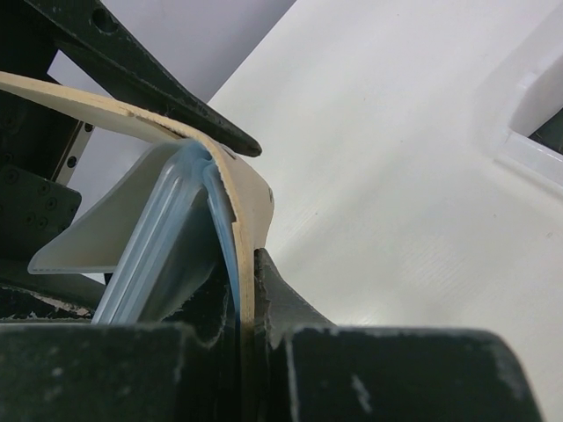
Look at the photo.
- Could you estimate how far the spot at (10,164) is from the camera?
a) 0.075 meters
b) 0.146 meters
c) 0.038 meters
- b
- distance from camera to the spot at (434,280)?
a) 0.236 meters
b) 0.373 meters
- b
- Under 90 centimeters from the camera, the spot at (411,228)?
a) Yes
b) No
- a
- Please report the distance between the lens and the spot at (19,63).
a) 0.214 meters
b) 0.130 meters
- b
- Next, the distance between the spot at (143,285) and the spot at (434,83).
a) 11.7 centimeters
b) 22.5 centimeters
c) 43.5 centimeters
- c
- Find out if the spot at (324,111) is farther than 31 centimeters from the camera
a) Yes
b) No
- a
